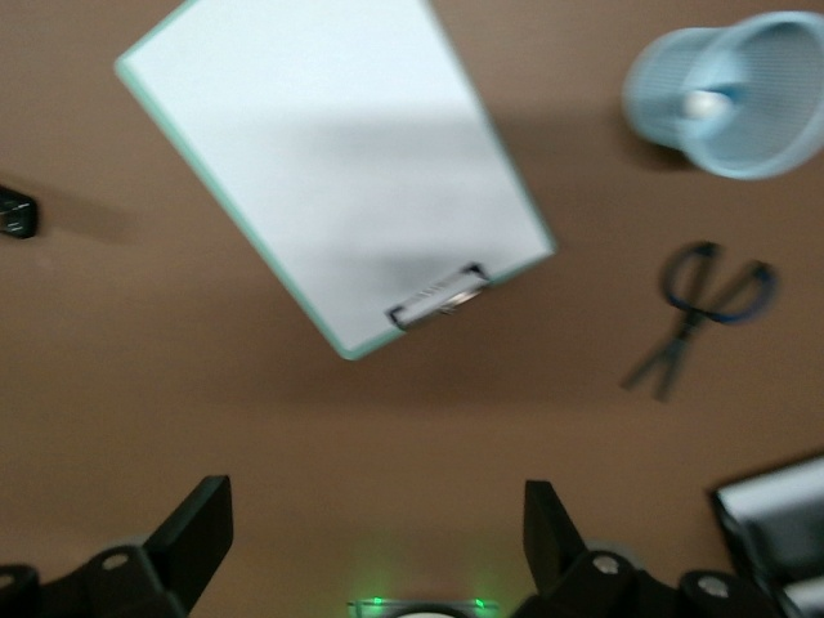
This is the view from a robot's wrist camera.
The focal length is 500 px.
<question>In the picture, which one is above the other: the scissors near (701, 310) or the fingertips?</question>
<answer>the scissors near (701, 310)</answer>
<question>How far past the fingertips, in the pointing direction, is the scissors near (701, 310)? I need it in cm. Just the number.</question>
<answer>29.2</answer>
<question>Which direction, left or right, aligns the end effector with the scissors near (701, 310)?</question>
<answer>right</answer>
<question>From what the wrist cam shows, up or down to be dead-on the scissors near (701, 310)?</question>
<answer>up</answer>
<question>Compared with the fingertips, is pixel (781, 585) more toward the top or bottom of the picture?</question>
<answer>bottom</answer>
